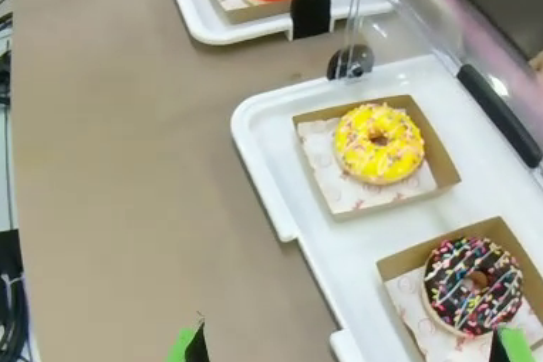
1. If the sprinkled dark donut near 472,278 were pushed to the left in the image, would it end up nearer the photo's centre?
yes
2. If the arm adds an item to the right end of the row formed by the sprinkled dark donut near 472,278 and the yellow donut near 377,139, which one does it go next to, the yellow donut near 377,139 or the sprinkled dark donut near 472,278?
the sprinkled dark donut
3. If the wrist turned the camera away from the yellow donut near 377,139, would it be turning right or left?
left
